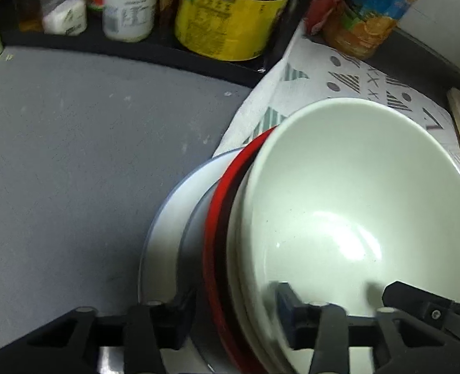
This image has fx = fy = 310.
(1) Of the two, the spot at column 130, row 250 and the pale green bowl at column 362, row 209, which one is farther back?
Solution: the spot at column 130, row 250
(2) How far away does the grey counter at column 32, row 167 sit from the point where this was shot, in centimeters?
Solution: about 22.3 centimeters
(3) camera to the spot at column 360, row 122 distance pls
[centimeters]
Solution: about 14.7 centimeters
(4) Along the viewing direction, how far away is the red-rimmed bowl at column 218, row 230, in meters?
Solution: about 0.117 meters
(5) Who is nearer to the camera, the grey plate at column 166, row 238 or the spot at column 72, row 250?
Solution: the grey plate at column 166, row 238
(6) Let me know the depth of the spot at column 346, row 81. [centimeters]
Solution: about 35.6 centimeters
